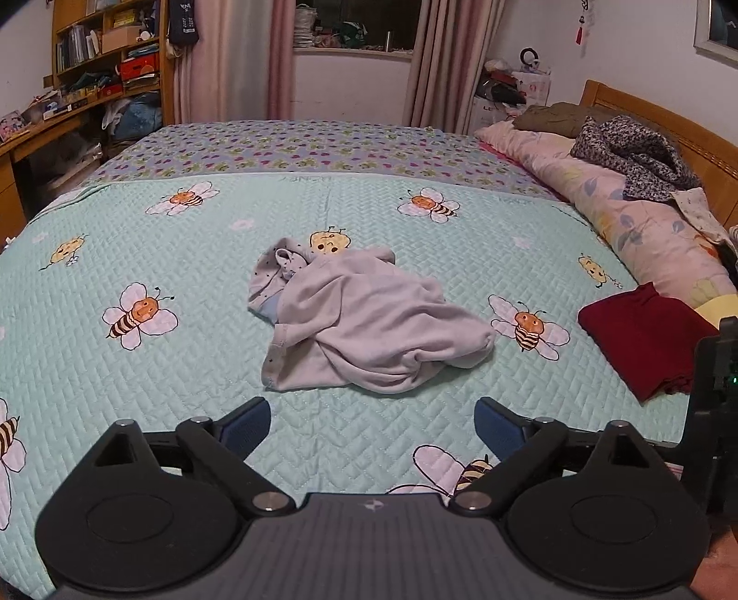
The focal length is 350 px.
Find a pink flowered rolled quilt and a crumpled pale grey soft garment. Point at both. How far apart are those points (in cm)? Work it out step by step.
Pink flowered rolled quilt: pixel (613, 203), depth ≈ 72.4 cm
Crumpled pale grey soft garment: pixel (364, 327), depth ≈ 39.4 cm
Gap across the image ≈ 73.0 cm
Depth gap = 72.4 − 39.4 = 33.0 cm
Straight-line distance = √(gap across the image² + depth gap²) = √(73.0² + 33.0²) = 80.1 cm
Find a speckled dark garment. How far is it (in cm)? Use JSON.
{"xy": [632, 153], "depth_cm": 75.4}
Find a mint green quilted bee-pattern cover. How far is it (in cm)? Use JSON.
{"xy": [138, 378], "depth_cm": 33.8}
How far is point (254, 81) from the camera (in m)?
1.785
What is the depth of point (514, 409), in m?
0.376
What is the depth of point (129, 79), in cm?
133.1
